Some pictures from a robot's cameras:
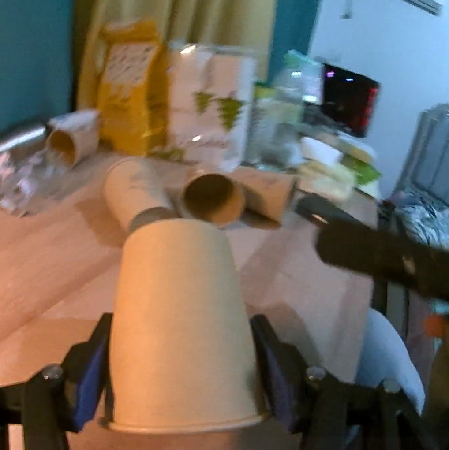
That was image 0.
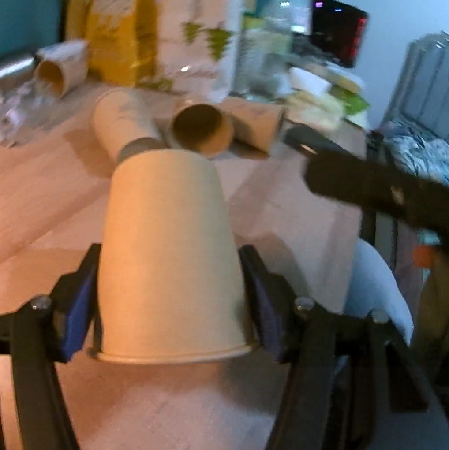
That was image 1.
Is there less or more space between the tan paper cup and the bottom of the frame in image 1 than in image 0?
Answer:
more
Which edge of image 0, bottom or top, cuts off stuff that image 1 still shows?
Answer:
bottom
